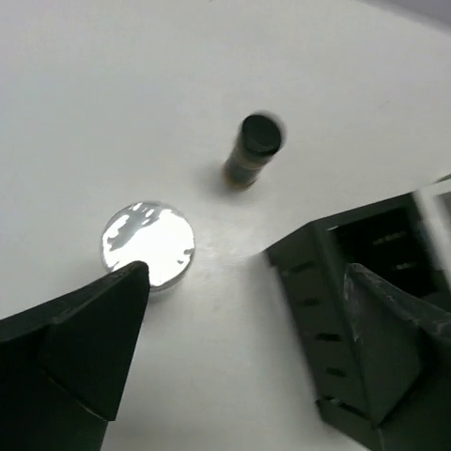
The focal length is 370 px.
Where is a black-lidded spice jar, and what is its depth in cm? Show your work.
Location: (259, 140)
Edges: (235, 145), (270, 160)
Size in pixels = √((270 − 235)² + (160 − 145)²) = 38 px
Physical size ≈ 3.4 cm
Distance = focal length × physical size / size in pixels = 370 × 3.4 / 38 = 33.1 cm
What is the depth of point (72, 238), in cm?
36.2
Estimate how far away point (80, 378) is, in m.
0.096
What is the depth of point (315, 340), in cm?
34.3
